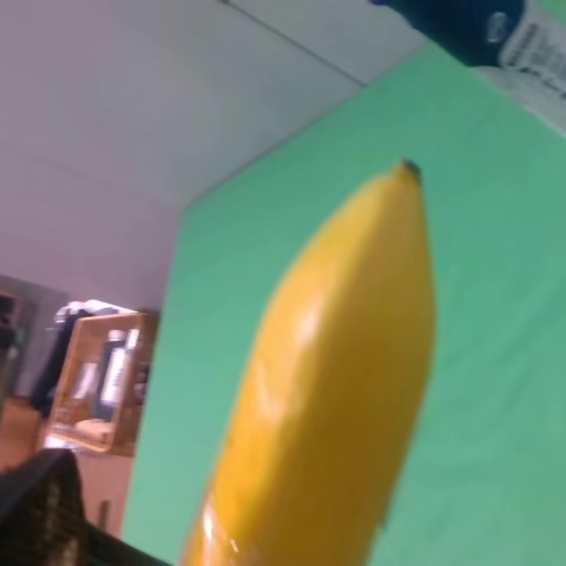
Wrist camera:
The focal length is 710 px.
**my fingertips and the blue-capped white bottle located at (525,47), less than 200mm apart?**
No.

